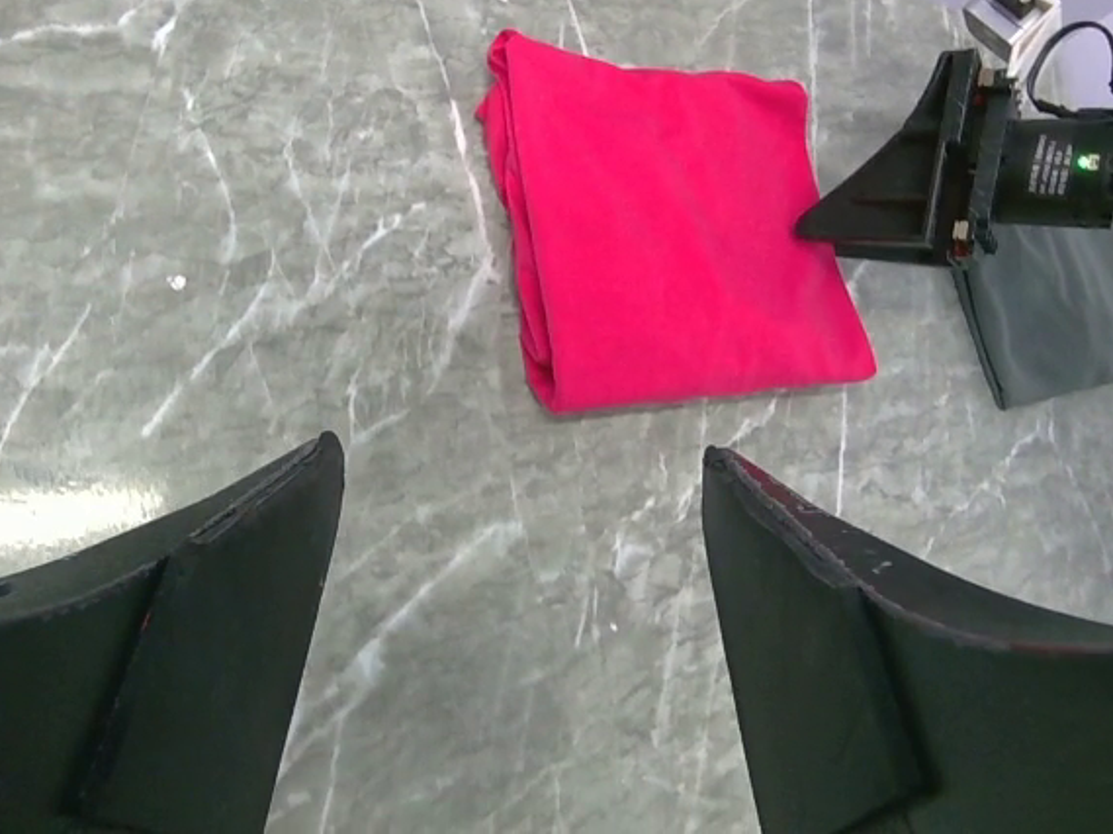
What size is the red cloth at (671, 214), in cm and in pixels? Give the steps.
Physical size ≈ 19.0 cm
Edge pixels: (644, 71), (705, 395)
Size in the image = √((705 − 644)² + (395 − 71)²) = 330 px
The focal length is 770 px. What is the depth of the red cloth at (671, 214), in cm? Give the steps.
Depth = focal length × physical size / size in the image = 770 × 19.0 / 330 = 44.3 cm
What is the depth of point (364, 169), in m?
0.377
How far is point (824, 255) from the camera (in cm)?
47.2
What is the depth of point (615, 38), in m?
0.475
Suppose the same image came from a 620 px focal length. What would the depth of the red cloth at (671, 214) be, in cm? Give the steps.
Depth = focal length × physical size / size in the image = 620 × 19.0 / 330 = 35.7 cm
